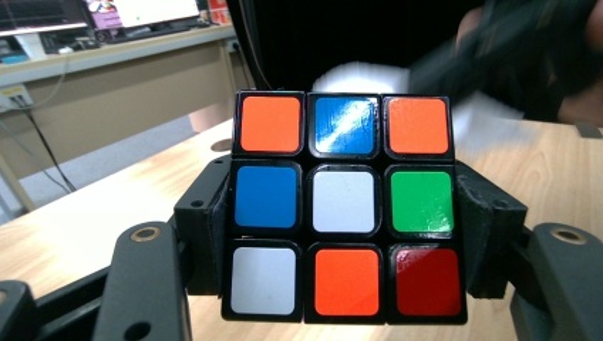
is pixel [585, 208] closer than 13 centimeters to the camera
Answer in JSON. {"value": false}
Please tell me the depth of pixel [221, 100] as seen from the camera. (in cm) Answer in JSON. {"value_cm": 190.1}
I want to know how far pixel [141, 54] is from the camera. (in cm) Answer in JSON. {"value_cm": 144.9}
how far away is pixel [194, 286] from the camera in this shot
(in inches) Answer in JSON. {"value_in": 3.0}
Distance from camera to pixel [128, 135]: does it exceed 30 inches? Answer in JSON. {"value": true}
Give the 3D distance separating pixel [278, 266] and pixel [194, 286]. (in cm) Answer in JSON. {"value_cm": 2.1}
